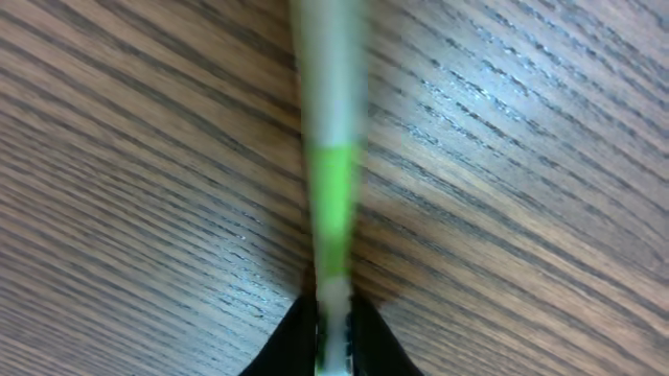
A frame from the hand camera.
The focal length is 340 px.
I'm trying to tell which is farther from the camera, the spot at pixel x=123, y=235 or the spot at pixel x=555, y=20.
the spot at pixel x=123, y=235
the camera and the spot at pixel x=169, y=50 more than 4 centimeters apart? Reply YES or NO.
YES
Estimate the real-world distance between the spot at pixel x=169, y=50 and the spot at pixel x=349, y=207.
5.6 centimeters
